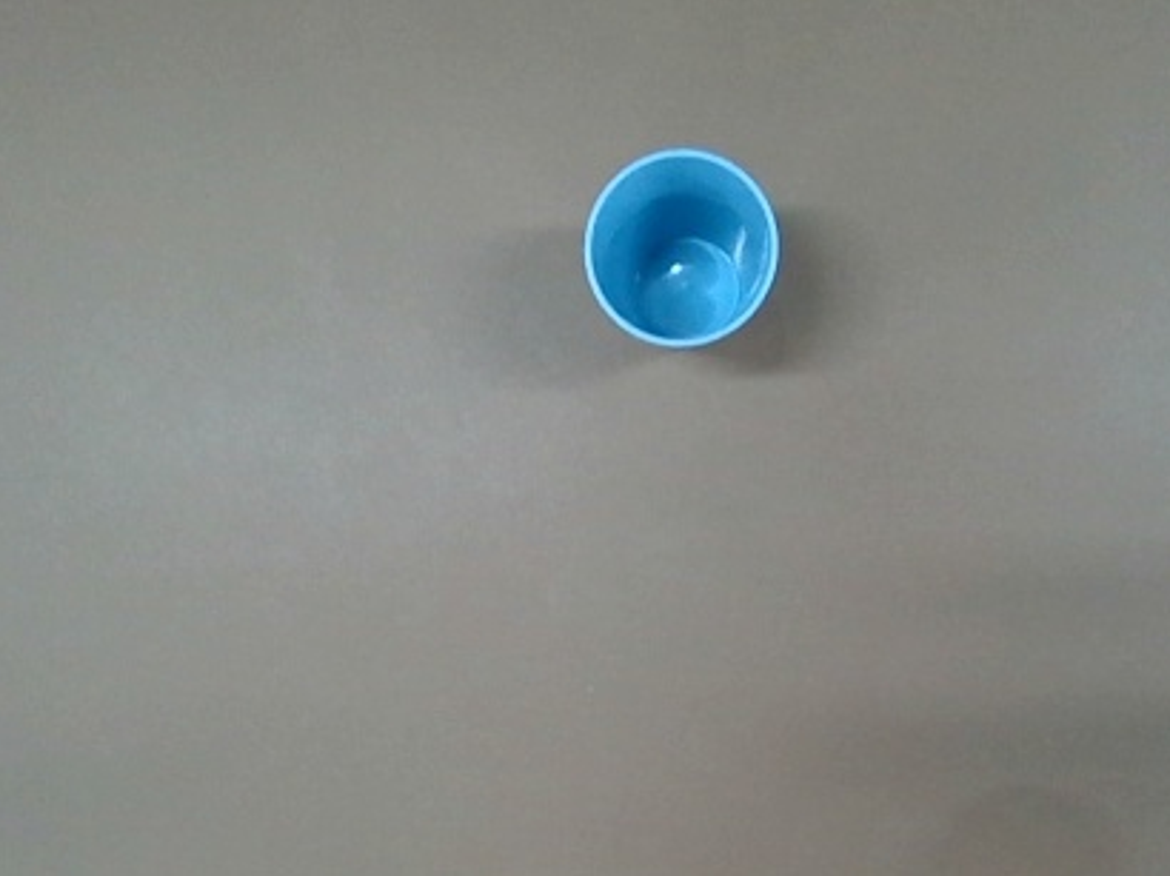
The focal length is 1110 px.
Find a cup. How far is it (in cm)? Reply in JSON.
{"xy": [683, 241], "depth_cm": 56.4}
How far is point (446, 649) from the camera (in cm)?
59.3
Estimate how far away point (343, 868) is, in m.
0.606
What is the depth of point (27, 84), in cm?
57.4
